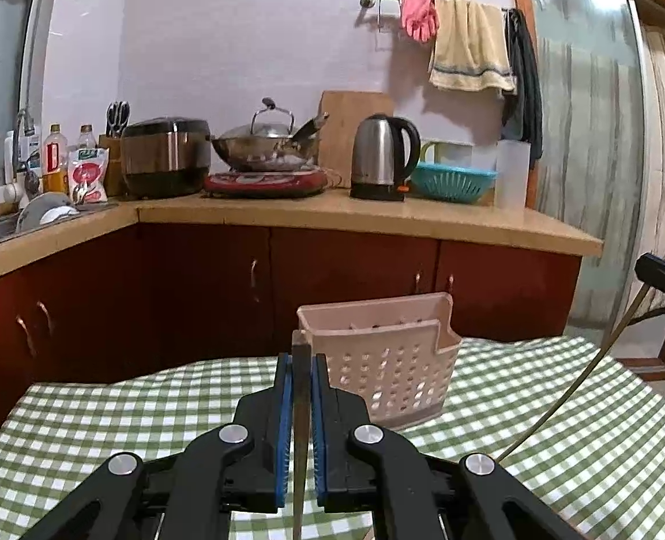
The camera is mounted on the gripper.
How far back from the lens is the spot at (575, 442) (mm)? Digits only.
339
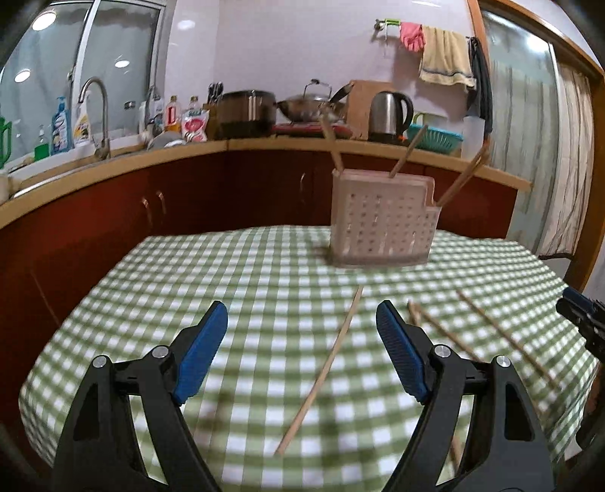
How far back from the lens is the spot at (291, 327) (mm)? Digits only.
252
